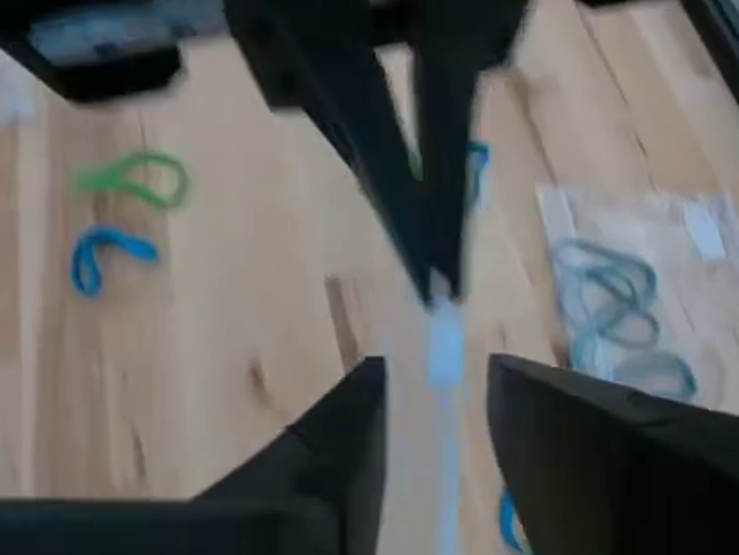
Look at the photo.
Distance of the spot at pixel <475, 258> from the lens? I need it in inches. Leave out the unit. 15.0
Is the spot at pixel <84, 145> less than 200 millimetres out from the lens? no
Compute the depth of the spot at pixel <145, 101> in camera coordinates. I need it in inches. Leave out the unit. 15.9
